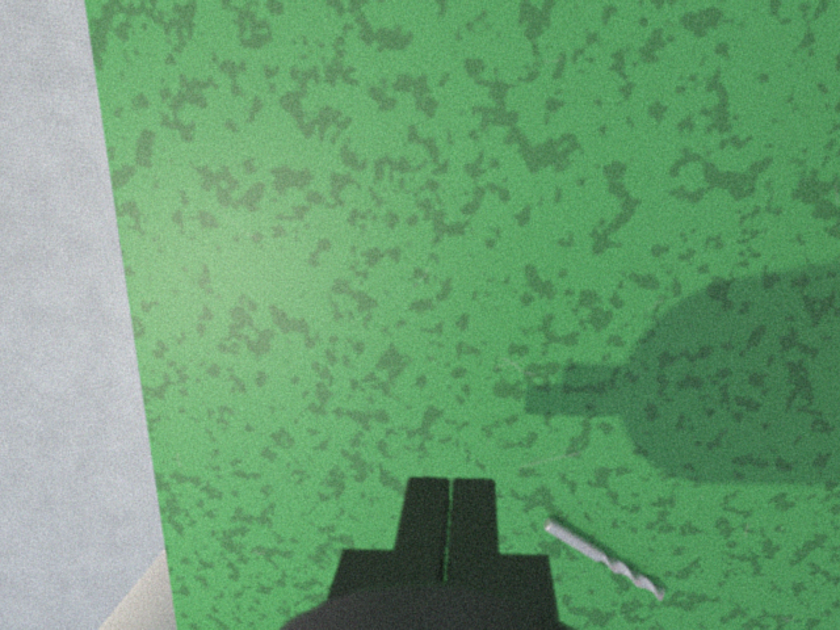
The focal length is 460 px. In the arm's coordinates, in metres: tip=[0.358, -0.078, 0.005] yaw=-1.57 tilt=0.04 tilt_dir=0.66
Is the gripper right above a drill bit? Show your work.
Drill bit: at (600, 555)
Spot straight below the gripper: (460, 411)
Error right in the image ~ 0.058 m
Error up in the image ~ -0.063 m
Image right, in the arm's axes = (cos(yaw), sin(yaw)) = (cos(-1.57), sin(-1.57)) = (0.001, -1.000)
Image up, in the arm's axes = (-sin(yaw), cos(yaw)) = (1.000, 0.001)
Move = error right * image right + error up * image up = 0.058 * (0.001, -1.000) + (-0.063) * (1.000, 0.001) = (-0.063, -0.058) m
New position = tip + move = (0.358, -0.078) + (-0.063, -0.058) = (0.295, -0.136) m
Distance to move = sqrt((-0.063)**2 + (-0.058)**2) = 0.086 m
Lined up (within 0.02 m)? 0.086 >= 0.02, so no
